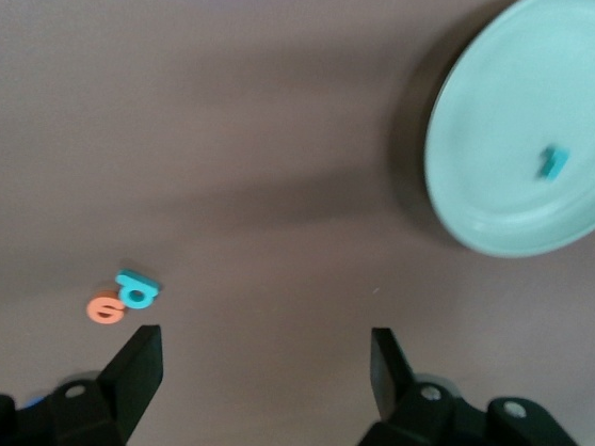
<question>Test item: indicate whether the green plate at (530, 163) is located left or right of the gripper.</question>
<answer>Right for the green plate at (530, 163).</answer>
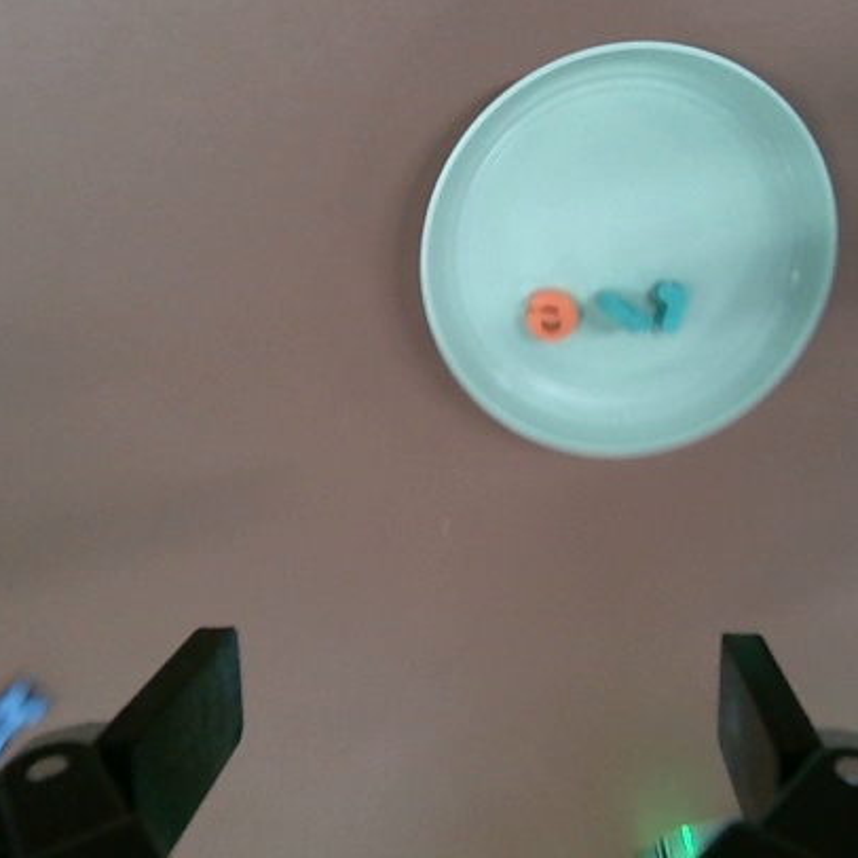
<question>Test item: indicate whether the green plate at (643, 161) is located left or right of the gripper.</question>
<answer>Right for the green plate at (643, 161).</answer>
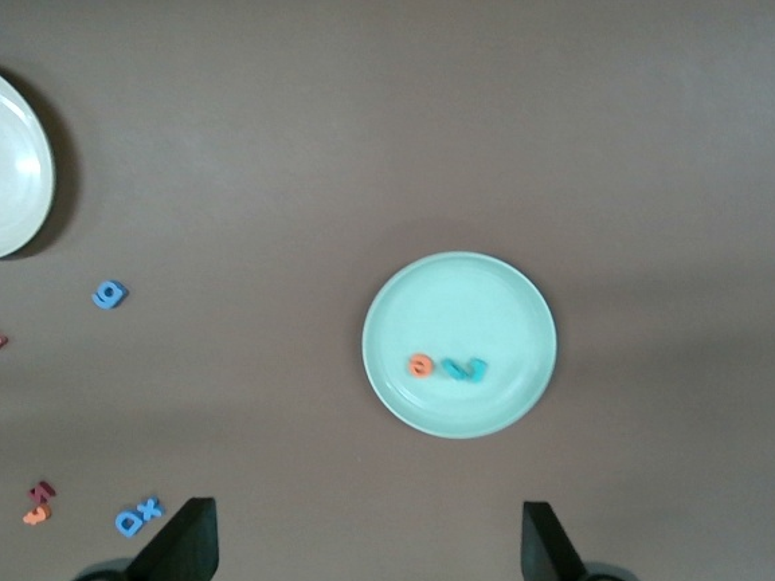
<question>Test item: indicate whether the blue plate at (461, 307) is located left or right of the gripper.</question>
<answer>Right for the blue plate at (461, 307).</answer>
